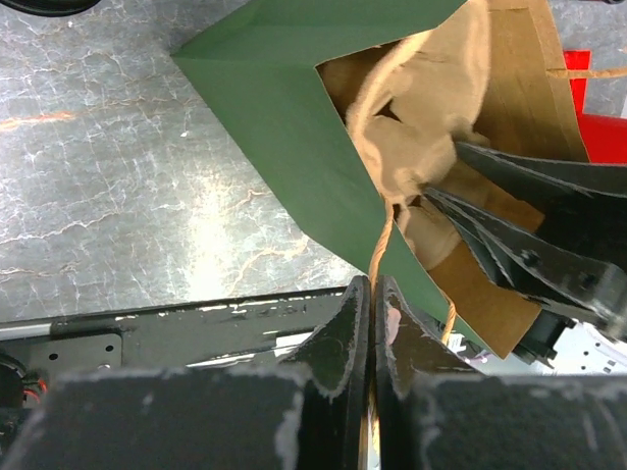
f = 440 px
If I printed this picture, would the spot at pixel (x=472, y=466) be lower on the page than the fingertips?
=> yes
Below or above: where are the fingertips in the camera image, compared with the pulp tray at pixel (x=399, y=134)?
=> below
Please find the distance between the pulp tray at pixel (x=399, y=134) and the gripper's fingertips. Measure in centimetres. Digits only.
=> 14.1
